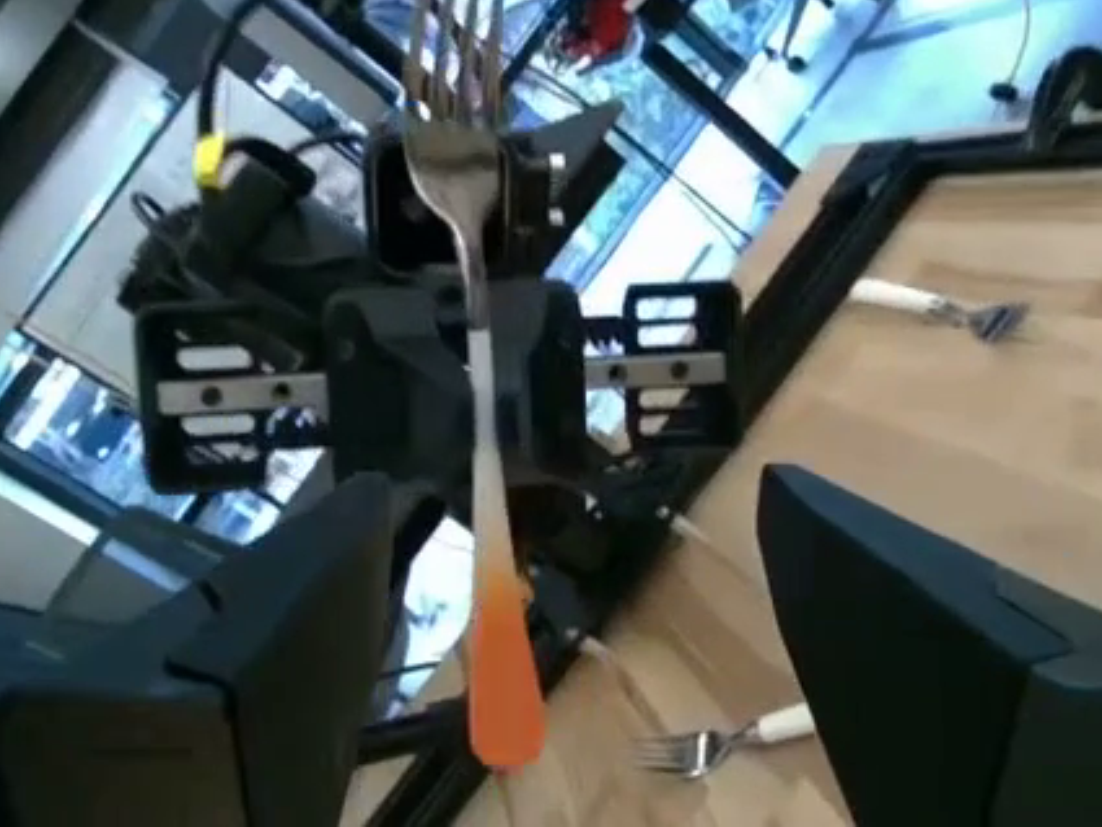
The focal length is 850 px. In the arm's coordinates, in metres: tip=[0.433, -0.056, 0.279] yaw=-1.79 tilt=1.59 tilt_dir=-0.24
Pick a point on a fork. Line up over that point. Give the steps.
Fork: at (457, 167)
Where the gripper would land: below the image
Gap right in the image ≈ 0.014 m
Gap up in the image ≈ 0.092 m
Image right, in the arm's axes = (cos(yaw), sin(yaw)) = (cos(-1.79), sin(-1.79)) = (-0.217, -0.976)
Image up, in the arm's axes = (-sin(yaw), cos(yaw)) = (0.976, -0.217)
Move = gap right × image right + gap up × image up = 0.014 × (-0.217, -0.976) + 0.092 × (0.976, -0.217) = (0.087, -0.034) m
Target = tip + move = (0.433, -0.056) + (0.087, -0.034) = (0.520, -0.090) m
Distance to move = √(0.087² + (-0.034)²) = 0.093 m
Lined up before the move (within 0.02 m)? 0.093 ≥ 0.02, so no
